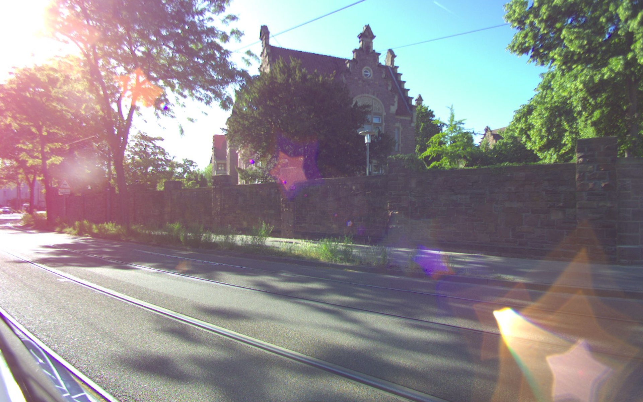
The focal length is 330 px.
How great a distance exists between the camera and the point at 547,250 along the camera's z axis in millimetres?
8066

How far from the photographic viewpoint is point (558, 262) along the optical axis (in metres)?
7.75

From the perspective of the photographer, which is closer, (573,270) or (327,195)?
(573,270)

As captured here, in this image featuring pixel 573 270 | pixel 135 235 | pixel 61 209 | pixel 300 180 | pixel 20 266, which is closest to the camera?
pixel 573 270

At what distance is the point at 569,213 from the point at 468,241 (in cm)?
237

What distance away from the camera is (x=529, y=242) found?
8.35 meters

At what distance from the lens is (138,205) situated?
2180 centimetres

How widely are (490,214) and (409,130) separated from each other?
30.6m

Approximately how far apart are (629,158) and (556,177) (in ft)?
4.38

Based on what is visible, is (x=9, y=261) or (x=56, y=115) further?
(x=56, y=115)

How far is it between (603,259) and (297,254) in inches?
283

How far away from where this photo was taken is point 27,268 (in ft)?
27.7

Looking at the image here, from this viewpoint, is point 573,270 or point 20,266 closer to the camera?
point 573,270

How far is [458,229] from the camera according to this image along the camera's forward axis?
9.39 meters

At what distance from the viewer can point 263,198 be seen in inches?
568

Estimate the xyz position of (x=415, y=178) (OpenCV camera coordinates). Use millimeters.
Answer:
(3031, -647, 10207)

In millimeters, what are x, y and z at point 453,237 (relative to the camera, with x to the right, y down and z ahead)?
(3911, 1045, 9513)

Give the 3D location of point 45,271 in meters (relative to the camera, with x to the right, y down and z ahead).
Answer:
(-6.50, 1.67, 8.01)

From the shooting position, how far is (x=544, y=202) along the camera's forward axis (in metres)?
8.16

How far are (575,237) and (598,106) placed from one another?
11953mm

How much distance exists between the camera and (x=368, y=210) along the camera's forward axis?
1125 cm

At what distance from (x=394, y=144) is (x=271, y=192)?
30.6ft

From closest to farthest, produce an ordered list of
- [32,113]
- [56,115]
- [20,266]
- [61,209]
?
[20,266]
[32,113]
[56,115]
[61,209]
